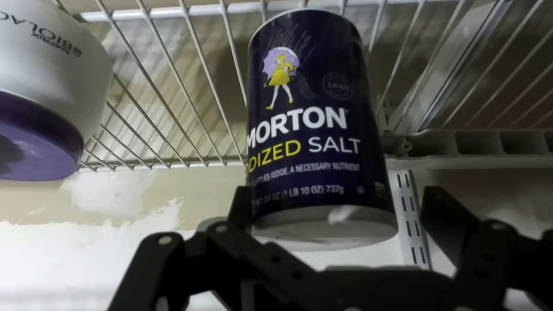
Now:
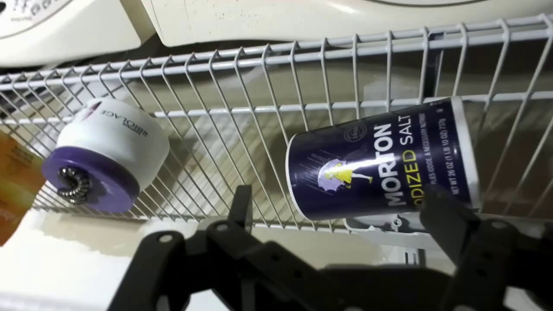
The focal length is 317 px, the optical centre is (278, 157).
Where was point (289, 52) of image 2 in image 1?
out of view
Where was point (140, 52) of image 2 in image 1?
out of view
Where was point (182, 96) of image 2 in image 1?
out of view
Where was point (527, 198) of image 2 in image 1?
[539, 110]
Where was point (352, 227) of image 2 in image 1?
hidden
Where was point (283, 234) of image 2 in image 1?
hidden
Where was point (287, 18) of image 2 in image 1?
out of view
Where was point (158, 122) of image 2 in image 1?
[91, 29]
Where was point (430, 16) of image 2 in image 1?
out of view
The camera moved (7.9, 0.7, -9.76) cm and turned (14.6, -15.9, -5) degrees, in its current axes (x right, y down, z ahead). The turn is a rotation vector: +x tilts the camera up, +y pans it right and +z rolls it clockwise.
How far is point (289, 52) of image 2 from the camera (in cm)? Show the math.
In image 1: out of view, so can't triangulate
Depth ~ 26.8 cm
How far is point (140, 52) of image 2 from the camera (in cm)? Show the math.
In image 1: out of view, so can't triangulate
Depth ~ 58.8 cm
